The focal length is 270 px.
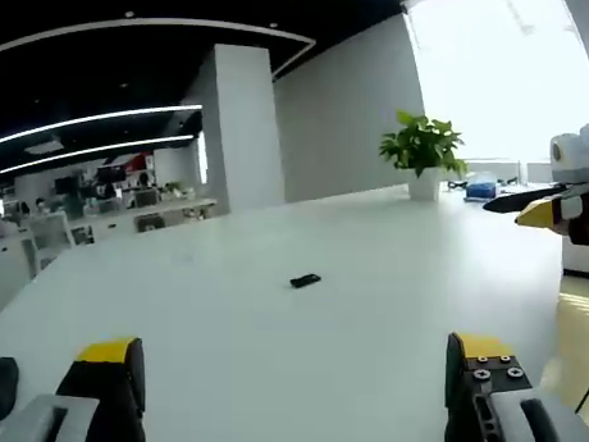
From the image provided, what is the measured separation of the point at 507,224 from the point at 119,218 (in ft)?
8.19

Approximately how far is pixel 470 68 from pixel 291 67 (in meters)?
2.58

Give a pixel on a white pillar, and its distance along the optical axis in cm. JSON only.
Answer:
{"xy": [246, 130], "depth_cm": 320.2}

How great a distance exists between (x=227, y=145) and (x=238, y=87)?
76.6 centimetres

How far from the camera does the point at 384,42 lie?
2.37m

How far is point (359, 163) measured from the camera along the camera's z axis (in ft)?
9.97

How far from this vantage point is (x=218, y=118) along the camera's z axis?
3.02 metres

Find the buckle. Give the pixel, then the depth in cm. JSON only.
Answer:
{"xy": [305, 279], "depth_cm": 37.5}

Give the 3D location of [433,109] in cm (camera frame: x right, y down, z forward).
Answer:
(137.2, -108.2, 226.7)

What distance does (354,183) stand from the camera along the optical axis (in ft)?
10.36

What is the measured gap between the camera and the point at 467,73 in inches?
73.25

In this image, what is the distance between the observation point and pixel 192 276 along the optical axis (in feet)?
1.45

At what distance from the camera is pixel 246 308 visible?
318 millimetres

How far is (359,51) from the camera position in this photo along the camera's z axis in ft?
8.68

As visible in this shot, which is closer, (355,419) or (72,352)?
(355,419)

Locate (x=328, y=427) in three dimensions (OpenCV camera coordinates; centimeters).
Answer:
(2.3, 13.3, 13.8)

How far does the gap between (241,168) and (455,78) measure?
8.525ft

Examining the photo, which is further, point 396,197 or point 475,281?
point 396,197

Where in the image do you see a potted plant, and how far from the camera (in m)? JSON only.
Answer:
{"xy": [421, 155], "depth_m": 0.972}

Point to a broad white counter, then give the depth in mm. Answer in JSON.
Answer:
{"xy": [288, 341], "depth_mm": 244}

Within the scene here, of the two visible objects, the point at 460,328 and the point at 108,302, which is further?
the point at 108,302
